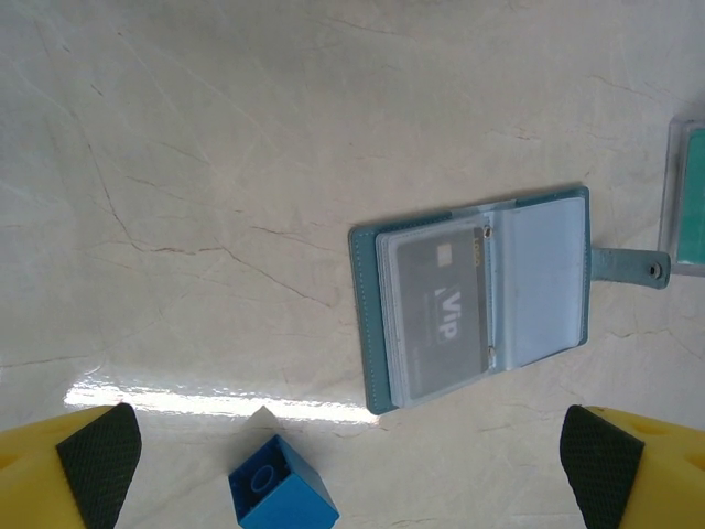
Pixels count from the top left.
How much distance separates the camera from the bright blue block at pixel column 281, row 496?
The camera is 18.9 centimeters from the bright blue block at pixel column 281, row 496.

If I'm looking through this camera, how far away is pixel column 149, row 263?
Approximately 18.0 centimeters.

Next: the grey VIP card at pixel column 441, row 309 or pixel column 89, row 440, which is closer to the camera?
Pixel column 89, row 440, I think.

How far does the camera sit from pixel column 225, row 195?
Maybe 18.6 centimeters.

